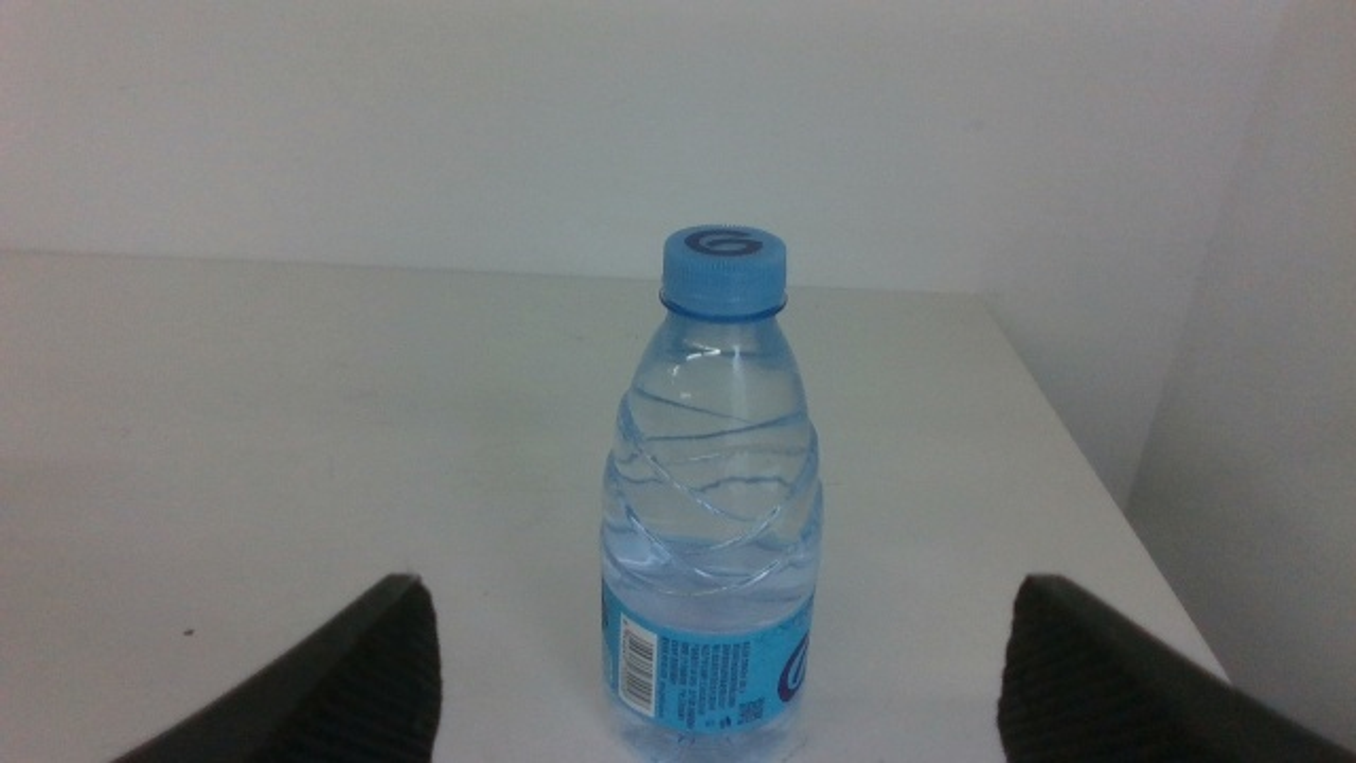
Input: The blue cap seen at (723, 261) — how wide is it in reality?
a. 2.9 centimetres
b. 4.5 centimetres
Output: a. 2.9 centimetres
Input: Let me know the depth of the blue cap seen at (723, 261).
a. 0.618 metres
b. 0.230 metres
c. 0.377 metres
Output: b. 0.230 metres
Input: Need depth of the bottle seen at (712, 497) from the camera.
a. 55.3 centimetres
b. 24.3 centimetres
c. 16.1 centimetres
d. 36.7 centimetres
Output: b. 24.3 centimetres
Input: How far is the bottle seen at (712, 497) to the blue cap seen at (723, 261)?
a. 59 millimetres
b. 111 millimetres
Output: a. 59 millimetres
